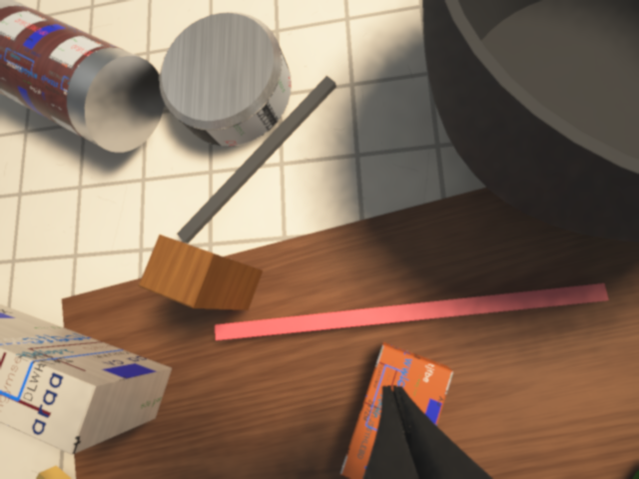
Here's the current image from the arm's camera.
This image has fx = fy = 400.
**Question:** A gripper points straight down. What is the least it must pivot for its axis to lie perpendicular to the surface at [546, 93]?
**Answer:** roughly 0 degrees

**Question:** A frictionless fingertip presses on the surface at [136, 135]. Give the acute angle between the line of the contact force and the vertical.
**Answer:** roughly 90 degrees

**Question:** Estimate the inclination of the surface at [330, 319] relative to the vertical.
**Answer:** roughly 90 degrees

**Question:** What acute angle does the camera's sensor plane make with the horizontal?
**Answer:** roughly 15 degrees

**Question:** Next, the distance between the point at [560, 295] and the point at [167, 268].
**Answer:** roughly 8 inches

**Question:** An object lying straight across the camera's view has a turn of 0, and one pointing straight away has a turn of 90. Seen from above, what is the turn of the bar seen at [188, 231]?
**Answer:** roughly 46 degrees

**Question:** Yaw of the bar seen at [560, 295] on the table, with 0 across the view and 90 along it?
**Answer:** roughly 6 degrees

